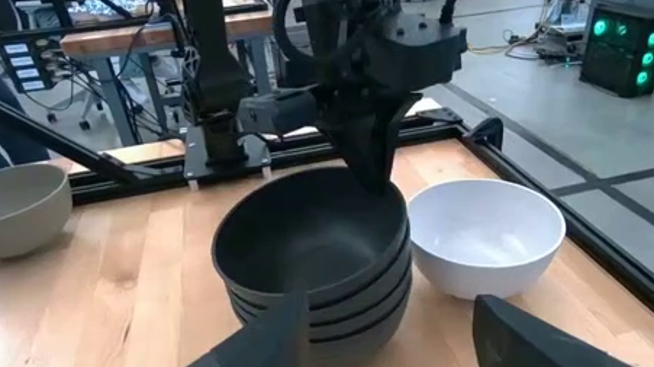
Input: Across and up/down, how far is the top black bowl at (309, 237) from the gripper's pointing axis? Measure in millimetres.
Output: left: 50 millimetres, then down: 95 millimetres
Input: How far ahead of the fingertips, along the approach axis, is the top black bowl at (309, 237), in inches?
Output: 12.3 inches
